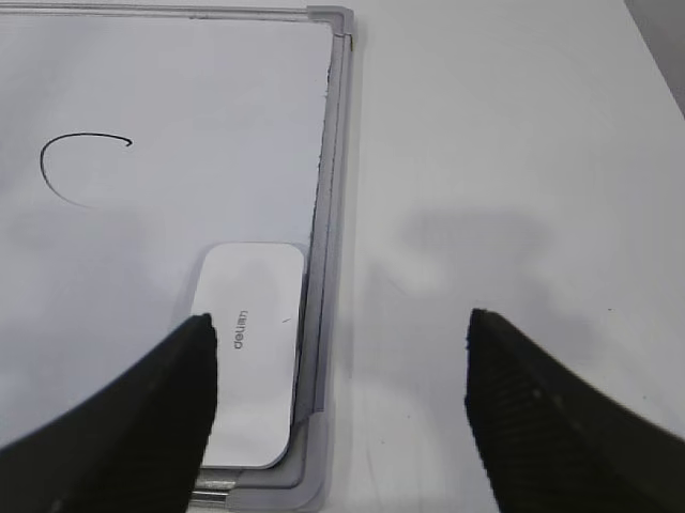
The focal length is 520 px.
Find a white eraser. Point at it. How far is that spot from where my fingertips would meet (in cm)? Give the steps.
Where the fingertips would meet: at (339, 346), depth ≈ 12.1 cm
White eraser: at (248, 289), depth ≈ 30.5 cm
Ahead = object depth − fingertip depth = 30.5 − 12.1 = 18.4 cm
Right of the fingertips ≈ -5.5 cm
Down from the fingertips ≈ 0.5 cm
Straight-line distance = √(ahead² + right² + down²) = √(18.4² + (-5.5)² + 0.5²) = 19.2 cm
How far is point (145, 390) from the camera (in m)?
0.09
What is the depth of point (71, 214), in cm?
37.7
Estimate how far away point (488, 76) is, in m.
0.48
